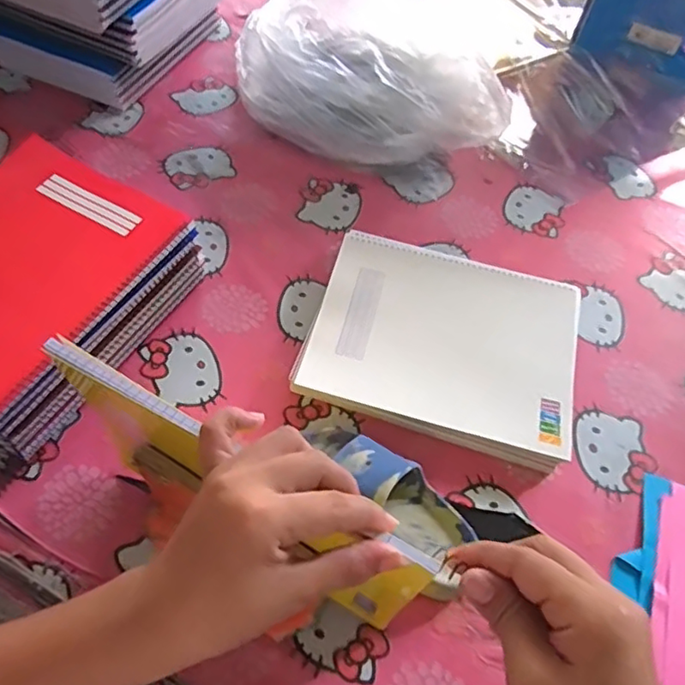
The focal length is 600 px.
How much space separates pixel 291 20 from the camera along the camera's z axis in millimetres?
734

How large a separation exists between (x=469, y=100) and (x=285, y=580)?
58.2 cm

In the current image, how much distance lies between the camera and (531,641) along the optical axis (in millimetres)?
262

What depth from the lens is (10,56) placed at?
0.776m

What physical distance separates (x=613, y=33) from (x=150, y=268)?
2.560ft

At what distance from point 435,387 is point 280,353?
156 mm

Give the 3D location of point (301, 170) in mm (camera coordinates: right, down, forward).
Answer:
(-51, -212, 728)

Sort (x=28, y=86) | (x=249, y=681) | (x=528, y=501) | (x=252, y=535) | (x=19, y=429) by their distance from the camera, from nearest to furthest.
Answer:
(x=252, y=535) < (x=249, y=681) < (x=19, y=429) < (x=528, y=501) < (x=28, y=86)

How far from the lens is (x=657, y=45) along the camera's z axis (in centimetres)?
87.8

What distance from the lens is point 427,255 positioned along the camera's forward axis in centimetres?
64.3

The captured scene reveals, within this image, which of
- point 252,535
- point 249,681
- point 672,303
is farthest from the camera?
point 672,303

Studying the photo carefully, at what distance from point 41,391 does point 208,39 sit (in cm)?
62.1

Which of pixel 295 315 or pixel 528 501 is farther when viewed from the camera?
pixel 295 315

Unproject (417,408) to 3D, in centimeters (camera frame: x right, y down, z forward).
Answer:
(6.8, 6.0, 54.6)

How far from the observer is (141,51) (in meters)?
0.734

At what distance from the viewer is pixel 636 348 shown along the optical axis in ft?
2.078

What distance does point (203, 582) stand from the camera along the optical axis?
25.8 centimetres

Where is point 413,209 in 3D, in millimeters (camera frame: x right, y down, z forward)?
(86, -161, 721)

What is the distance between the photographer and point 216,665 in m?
0.432

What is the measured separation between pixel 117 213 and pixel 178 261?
0.255 feet

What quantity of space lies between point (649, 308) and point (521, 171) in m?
0.239

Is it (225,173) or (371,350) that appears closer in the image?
(371,350)

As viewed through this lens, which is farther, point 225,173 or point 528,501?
point 225,173
